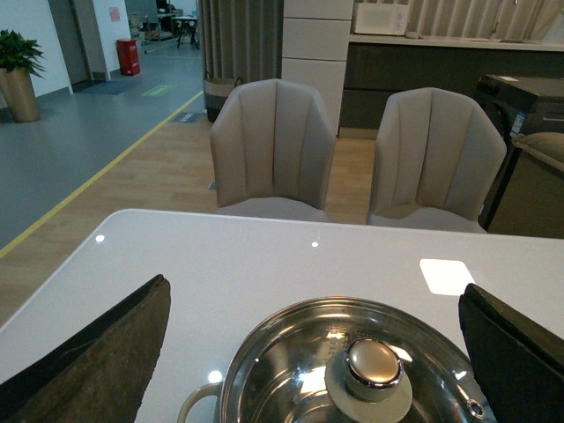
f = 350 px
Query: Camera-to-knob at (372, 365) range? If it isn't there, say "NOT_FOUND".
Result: approx. 260 millimetres
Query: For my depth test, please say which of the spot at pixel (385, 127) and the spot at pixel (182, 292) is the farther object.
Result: the spot at pixel (385, 127)
